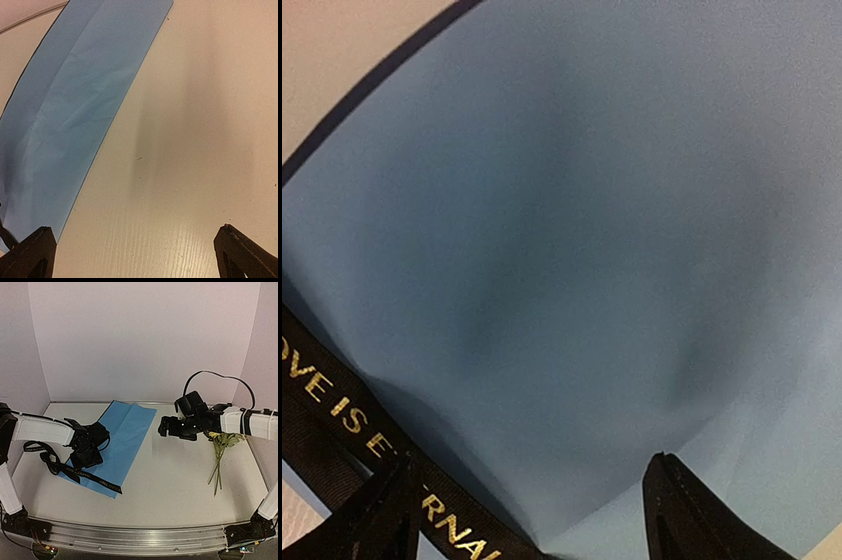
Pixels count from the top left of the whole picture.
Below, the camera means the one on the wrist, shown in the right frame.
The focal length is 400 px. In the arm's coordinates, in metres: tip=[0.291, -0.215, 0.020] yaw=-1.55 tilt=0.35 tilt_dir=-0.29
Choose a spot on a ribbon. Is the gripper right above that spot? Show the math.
Ribbon: pixel (303, 373)
Where the gripper would land: (530, 428)
Error right in the picture ~ -0.074 m
Error up in the picture ~ 0.017 m
Picture right, in the arm's axes = (cos(yaw), sin(yaw)) = (cos(-1.55), sin(-1.55)) = (0.021, -1.000)
Picture up, in the arm's axes = (-sin(yaw), cos(yaw)) = (1.000, 0.021)
Move = error right * picture right + error up * picture up = -0.074 * (0.021, -1.000) + 0.017 * (1.000, 0.021) = (0.015, 0.074) m
Target = tip + move = (0.291, -0.215) + (0.015, 0.074) = (0.306, -0.141) m
Distance to move = sqrt(0.015**2 + 0.074**2) = 0.076 m
Lined up (within 0.02 m)? 0.076 >= 0.02, so no
